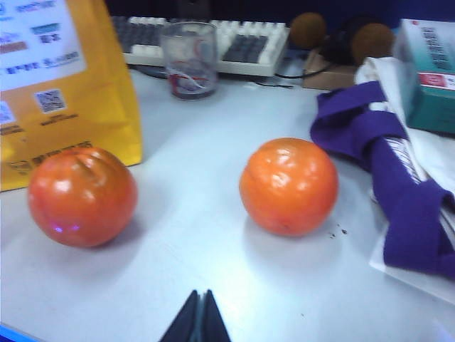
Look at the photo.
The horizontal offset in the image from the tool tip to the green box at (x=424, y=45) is 19 cm to the right.
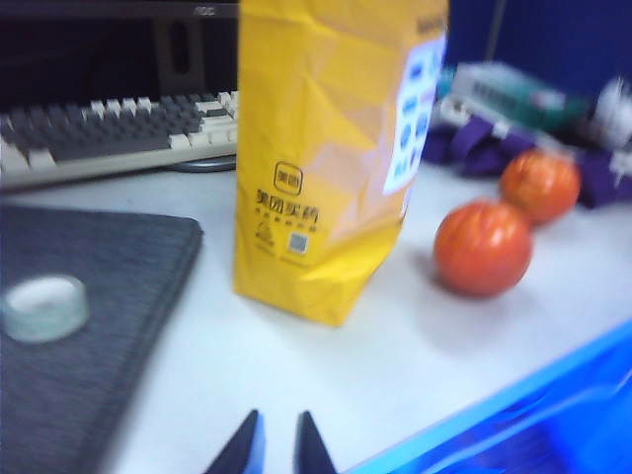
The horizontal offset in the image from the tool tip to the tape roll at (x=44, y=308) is 16 cm to the left.
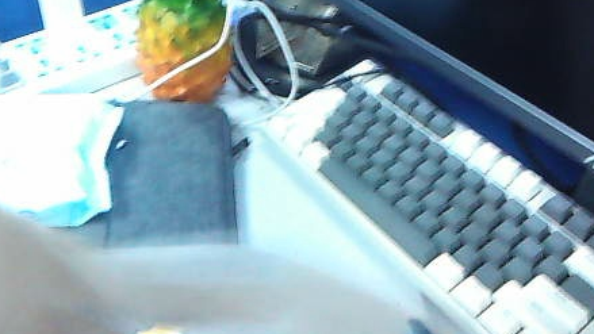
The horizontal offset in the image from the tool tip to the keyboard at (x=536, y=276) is 22 cm to the right.
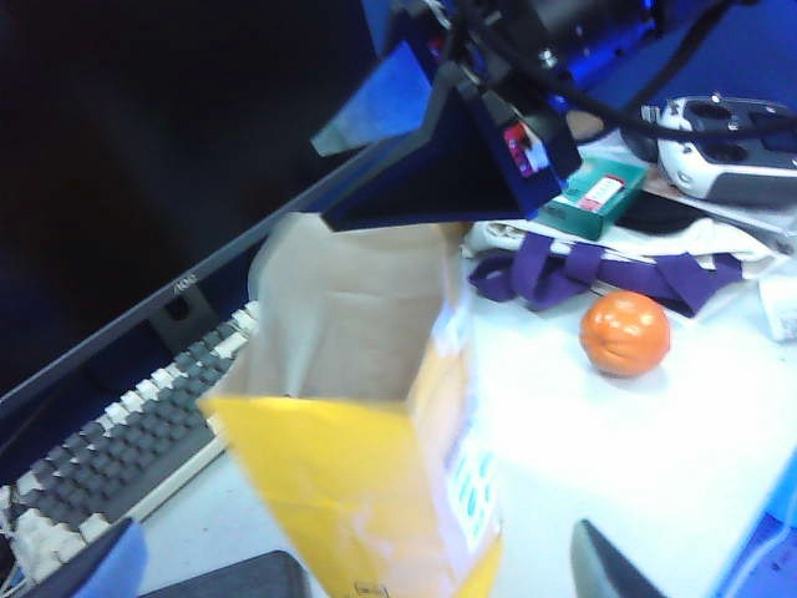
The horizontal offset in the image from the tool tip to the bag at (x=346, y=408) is 2 cm to the left.
